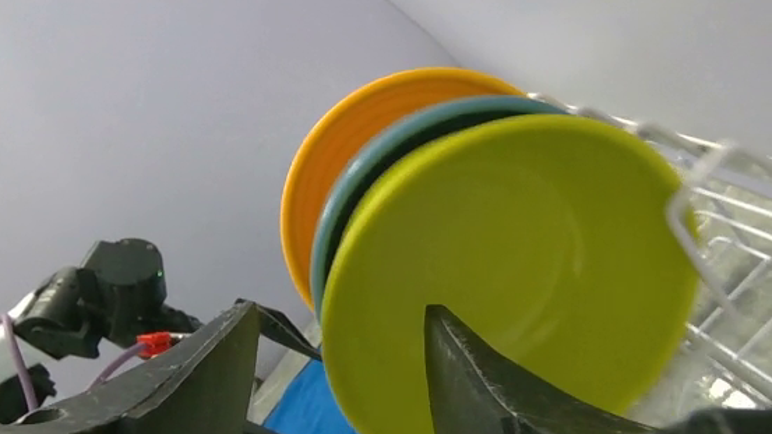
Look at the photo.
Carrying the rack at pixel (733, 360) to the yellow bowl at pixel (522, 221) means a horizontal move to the left in the frame.
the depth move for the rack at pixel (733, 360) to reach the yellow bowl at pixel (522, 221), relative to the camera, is closer
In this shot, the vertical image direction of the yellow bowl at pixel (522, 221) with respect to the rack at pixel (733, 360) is up.
